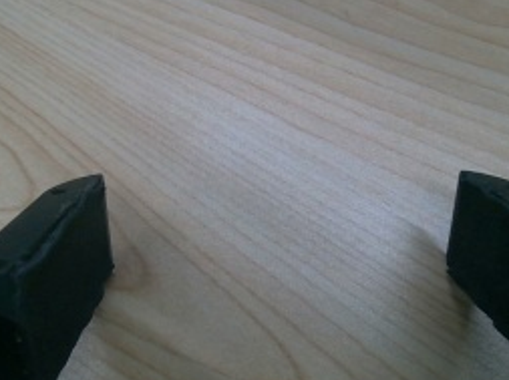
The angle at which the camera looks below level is 64 degrees.
